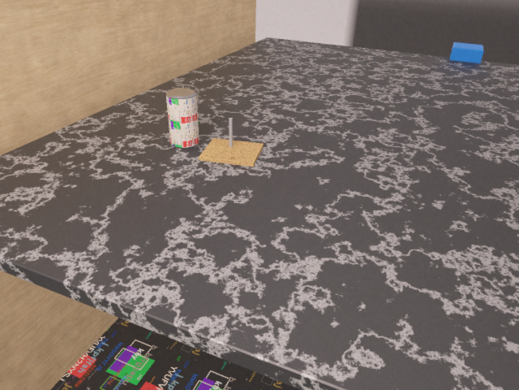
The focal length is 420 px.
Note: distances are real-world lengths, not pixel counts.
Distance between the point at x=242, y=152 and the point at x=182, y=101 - 169 mm
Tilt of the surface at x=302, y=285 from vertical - 90 deg
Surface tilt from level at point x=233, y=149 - 3 deg
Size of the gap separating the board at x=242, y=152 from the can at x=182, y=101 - 27 mm
